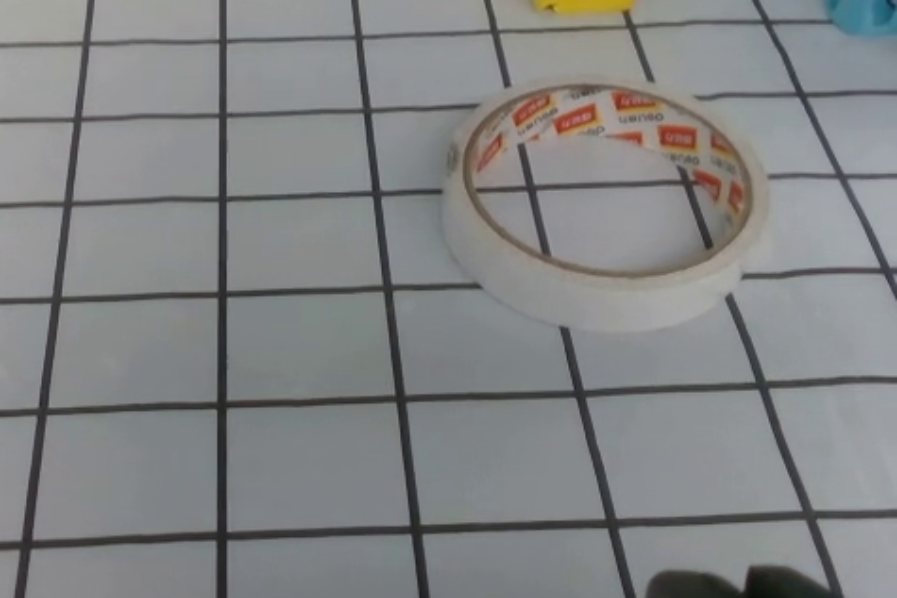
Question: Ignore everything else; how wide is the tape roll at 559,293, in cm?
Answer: 9.4 centimeters

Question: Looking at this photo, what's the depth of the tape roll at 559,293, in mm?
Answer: 332 millimeters

